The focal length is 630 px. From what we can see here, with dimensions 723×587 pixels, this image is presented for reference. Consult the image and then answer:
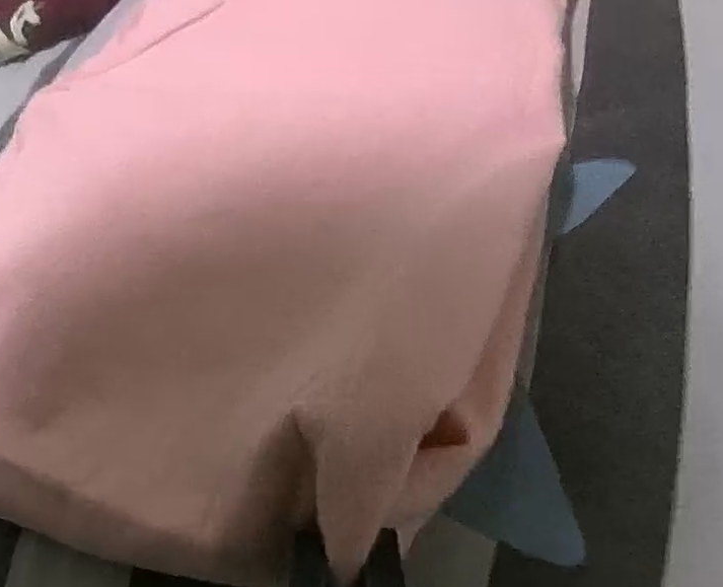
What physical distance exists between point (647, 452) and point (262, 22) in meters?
0.26

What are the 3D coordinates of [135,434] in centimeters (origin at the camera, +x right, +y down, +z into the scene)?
(-6.5, 3.9, 16.9)

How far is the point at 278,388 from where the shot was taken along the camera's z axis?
163 mm

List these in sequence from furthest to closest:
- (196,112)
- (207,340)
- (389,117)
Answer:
(196,112) → (389,117) → (207,340)

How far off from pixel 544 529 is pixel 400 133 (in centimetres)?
13.3

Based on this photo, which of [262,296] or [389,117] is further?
[389,117]

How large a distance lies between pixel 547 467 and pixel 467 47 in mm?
160

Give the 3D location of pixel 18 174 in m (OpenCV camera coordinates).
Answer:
(-0.162, -0.062, 0.266)

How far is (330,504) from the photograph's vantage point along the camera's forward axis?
12.2 centimetres

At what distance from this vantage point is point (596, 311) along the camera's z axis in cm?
16.3

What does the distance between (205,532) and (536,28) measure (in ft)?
0.68

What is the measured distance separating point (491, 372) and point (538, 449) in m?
0.02

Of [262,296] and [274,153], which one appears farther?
[274,153]

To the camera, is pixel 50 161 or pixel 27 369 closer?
pixel 27 369

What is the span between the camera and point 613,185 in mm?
185

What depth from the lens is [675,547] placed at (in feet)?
0.40

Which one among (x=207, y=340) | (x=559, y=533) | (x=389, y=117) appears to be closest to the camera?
(x=559, y=533)

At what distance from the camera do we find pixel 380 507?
0.403 ft

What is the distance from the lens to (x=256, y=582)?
14.2 centimetres

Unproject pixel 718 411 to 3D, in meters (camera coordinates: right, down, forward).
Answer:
(0.089, 0.026, 0.136)

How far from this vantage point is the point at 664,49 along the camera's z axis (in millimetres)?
215

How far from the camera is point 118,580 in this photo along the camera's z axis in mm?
162

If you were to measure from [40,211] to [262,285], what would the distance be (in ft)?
0.39
